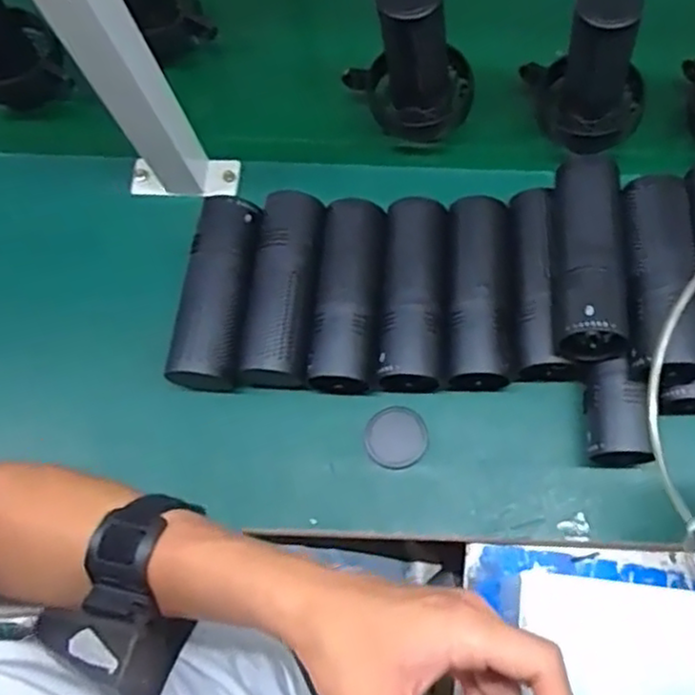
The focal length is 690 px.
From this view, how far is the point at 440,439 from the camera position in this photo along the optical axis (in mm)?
578

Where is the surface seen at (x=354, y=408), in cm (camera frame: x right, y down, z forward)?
(0.9, 5.2, 59.3)

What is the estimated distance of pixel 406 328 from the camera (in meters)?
0.565

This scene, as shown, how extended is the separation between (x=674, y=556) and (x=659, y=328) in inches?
7.82

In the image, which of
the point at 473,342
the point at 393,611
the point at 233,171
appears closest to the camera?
the point at 393,611

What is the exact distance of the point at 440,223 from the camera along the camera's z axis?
1.942ft

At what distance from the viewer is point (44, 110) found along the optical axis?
75.1 centimetres

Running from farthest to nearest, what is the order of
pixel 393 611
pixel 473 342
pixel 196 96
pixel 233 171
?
pixel 196 96 → pixel 233 171 → pixel 473 342 → pixel 393 611

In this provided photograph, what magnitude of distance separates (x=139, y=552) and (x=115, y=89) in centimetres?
38.0

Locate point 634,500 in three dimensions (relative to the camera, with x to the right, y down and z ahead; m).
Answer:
(0.234, 0.125, 0.530)

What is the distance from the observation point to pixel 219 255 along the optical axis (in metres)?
0.611

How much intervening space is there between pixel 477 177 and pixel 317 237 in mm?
181

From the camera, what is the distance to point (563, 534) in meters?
0.536

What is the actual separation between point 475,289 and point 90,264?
38.2cm

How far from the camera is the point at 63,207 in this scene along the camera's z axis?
2.358ft

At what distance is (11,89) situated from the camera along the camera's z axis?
721mm

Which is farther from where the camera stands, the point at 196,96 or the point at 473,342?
the point at 196,96

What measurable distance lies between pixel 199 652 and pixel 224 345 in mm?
231

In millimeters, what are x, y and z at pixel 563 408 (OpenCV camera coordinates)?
(187, 52, 570)

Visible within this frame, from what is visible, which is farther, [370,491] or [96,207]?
[96,207]

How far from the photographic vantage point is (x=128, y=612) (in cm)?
37.0

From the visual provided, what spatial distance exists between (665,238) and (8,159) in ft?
2.050

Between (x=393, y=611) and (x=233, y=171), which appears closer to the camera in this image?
(x=393, y=611)
